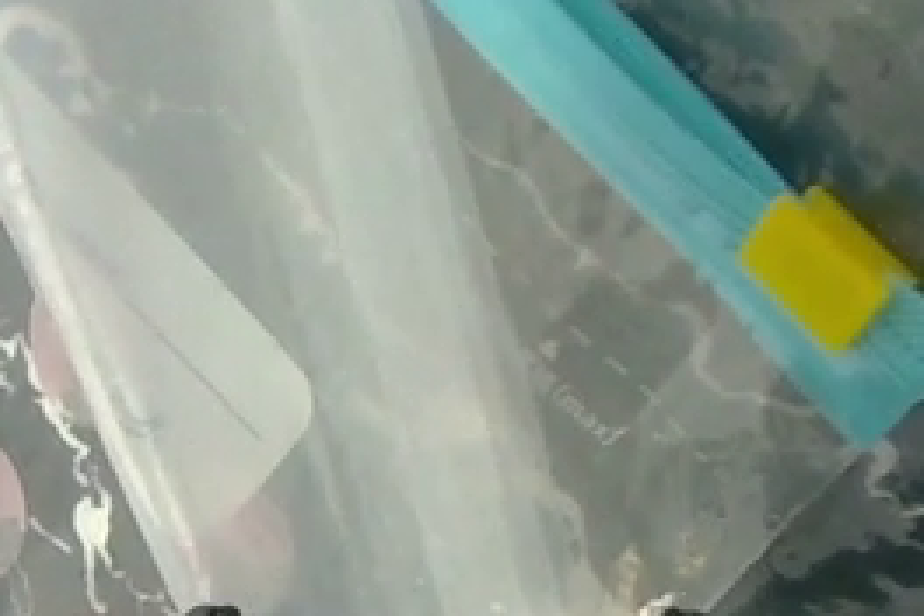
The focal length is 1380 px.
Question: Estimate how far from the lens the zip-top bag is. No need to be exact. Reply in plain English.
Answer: It's roughly 18 cm from the lens.

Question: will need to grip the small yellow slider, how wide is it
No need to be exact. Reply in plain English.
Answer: Maybe 1 cm.

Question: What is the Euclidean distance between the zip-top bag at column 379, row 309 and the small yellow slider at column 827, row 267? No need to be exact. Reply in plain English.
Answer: It comes to 7 cm.

